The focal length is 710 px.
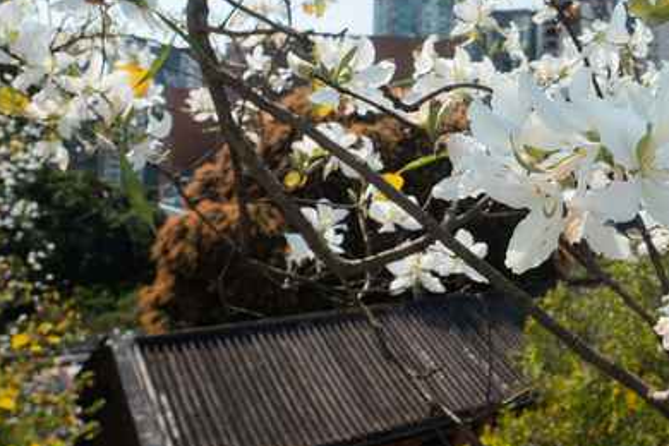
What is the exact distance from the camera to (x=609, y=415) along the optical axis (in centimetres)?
464

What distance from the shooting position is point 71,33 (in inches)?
67.1

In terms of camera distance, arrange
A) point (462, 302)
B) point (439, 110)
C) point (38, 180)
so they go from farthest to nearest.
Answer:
point (38, 180) → point (462, 302) → point (439, 110)

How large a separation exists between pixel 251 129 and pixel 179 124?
17.8 metres

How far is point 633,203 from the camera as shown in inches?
20.6

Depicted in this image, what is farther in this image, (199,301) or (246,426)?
(199,301)

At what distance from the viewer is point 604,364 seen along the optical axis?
2.39ft

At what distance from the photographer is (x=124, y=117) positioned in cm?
127

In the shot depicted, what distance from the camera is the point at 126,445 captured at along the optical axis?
8.88 meters

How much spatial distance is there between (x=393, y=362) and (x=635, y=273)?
3953 millimetres

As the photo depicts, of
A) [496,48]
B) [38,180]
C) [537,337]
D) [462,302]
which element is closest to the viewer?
[496,48]

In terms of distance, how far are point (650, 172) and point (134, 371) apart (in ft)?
27.4

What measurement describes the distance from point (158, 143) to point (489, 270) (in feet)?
4.21

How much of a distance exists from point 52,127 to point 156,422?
658cm

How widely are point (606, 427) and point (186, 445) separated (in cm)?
424

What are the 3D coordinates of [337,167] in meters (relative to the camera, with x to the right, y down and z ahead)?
(0.02, -0.14, 1.77)

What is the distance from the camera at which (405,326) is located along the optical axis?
945 cm

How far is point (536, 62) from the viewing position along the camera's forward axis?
1665 millimetres

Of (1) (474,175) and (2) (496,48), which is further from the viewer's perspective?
(2) (496,48)

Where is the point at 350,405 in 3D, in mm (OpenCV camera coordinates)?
(265, 1922, 8224)

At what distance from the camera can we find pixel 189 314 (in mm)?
10787

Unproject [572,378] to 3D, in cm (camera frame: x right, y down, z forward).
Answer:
(163, 106, 481)

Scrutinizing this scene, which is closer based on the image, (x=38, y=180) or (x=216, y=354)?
(x=216, y=354)
